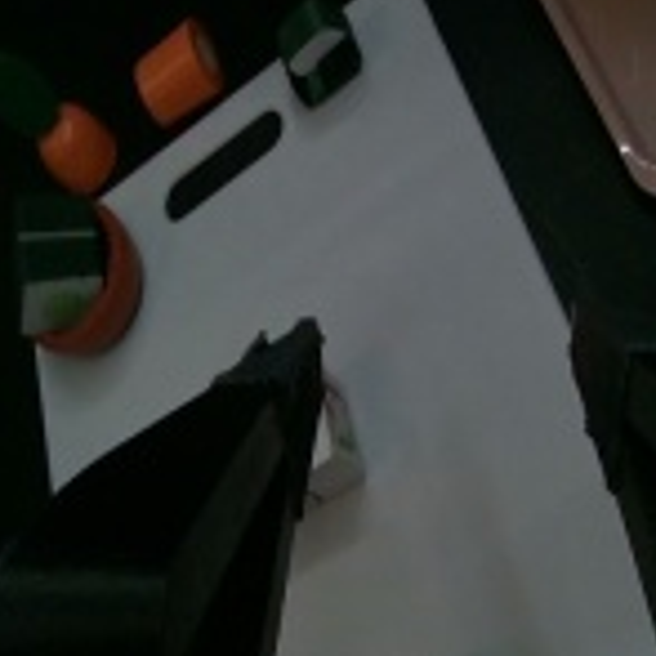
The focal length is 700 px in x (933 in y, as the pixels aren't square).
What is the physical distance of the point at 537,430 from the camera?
0.310 metres

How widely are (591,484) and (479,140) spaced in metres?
0.146

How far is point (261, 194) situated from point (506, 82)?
14.9 cm

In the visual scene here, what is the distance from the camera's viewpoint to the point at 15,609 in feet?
0.253

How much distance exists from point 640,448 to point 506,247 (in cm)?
22.8

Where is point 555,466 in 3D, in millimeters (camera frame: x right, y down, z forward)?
(100, 46, 302)

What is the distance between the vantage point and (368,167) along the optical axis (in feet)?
1.271

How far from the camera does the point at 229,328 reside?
1.311 ft

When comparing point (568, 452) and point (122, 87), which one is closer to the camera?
point (568, 452)

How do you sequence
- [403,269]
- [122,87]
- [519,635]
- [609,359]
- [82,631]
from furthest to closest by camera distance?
1. [122,87]
2. [403,269]
3. [519,635]
4. [609,359]
5. [82,631]

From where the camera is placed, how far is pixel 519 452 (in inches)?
12.23

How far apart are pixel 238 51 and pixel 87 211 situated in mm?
123

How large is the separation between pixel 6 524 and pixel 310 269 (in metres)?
0.209

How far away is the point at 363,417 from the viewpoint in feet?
1.146

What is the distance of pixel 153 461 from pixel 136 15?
468 millimetres

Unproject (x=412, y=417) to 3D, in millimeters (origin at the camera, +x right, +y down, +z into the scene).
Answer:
(41, 32, 338)

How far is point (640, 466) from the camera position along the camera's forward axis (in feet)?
0.383

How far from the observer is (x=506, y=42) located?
1.216 ft

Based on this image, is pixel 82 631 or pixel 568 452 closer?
pixel 82 631

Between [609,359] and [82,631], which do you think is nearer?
[82,631]

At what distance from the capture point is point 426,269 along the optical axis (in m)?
0.355

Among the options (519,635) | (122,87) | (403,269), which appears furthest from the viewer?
(122,87)

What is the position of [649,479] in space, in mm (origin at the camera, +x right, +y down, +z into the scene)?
(55, 20, 115)
